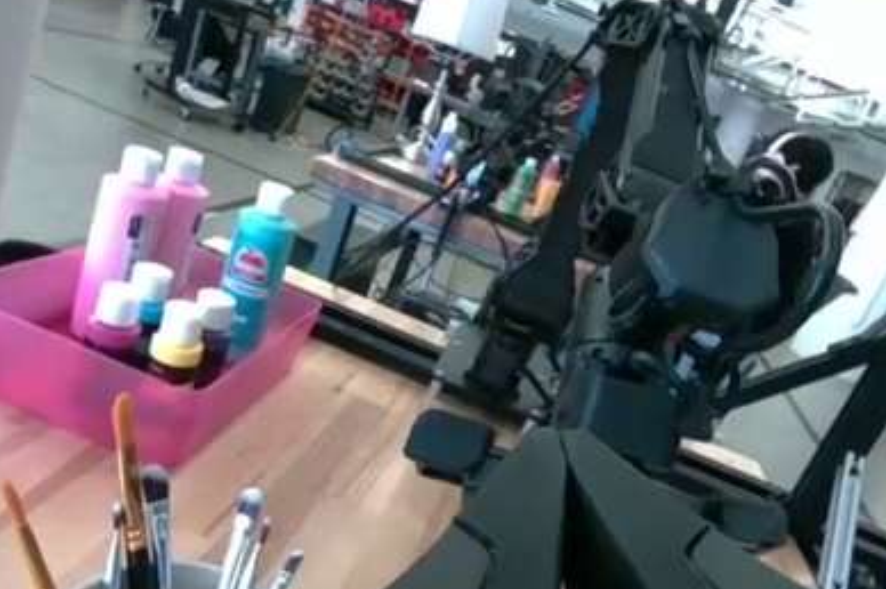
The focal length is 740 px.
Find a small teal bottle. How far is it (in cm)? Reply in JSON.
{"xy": [254, 263], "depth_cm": 63.3}
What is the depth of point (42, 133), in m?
3.88
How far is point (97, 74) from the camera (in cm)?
542.0
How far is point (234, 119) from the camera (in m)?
5.03
